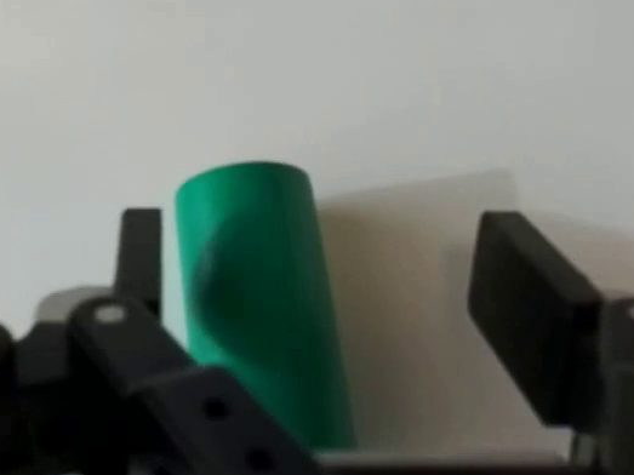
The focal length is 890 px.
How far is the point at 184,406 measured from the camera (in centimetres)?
9.7

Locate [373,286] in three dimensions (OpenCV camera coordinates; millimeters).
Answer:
(12, 10, 197)

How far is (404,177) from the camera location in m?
0.205

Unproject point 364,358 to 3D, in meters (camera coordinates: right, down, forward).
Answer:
(0.009, 0.025, 0.193)

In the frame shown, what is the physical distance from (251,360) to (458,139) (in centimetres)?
7.8

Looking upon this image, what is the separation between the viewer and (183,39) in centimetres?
21.5

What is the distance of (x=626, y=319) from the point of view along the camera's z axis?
0.434ft

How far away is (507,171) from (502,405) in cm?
5.1

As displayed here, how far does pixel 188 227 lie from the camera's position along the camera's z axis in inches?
6.83

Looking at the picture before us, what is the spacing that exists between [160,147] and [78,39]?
0.037 metres

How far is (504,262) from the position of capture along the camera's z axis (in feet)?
0.530

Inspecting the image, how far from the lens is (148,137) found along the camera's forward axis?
20.6cm

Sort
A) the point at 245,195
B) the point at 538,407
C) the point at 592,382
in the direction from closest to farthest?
the point at 592,382, the point at 538,407, the point at 245,195

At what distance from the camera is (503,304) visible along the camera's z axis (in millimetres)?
162

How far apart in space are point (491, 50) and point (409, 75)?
20mm

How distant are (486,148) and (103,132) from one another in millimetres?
88

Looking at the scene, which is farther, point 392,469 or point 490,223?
point 490,223

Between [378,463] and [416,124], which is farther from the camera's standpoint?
[416,124]

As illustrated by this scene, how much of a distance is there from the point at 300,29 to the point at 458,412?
95 mm

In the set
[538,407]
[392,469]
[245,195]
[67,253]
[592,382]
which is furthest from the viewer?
[67,253]

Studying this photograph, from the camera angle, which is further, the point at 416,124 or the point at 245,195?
the point at 416,124

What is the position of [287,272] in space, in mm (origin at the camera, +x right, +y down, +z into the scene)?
(-6, 6, 169)

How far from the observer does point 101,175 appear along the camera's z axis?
20.3cm
